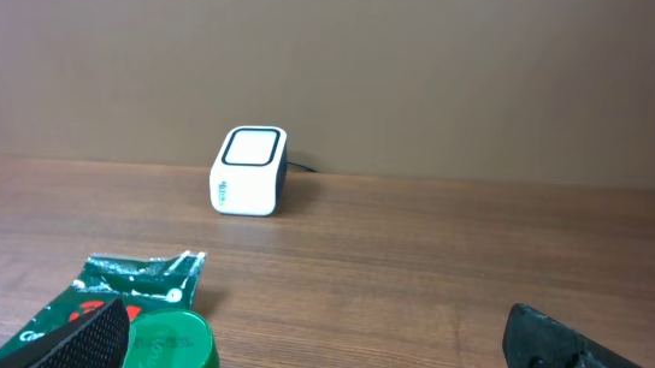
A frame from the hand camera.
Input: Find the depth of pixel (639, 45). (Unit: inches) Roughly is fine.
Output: Around 20 in.
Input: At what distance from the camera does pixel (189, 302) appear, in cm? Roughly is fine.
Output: About 35 cm from the camera.
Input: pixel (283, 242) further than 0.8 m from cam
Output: No
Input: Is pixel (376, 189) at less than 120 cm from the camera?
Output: Yes
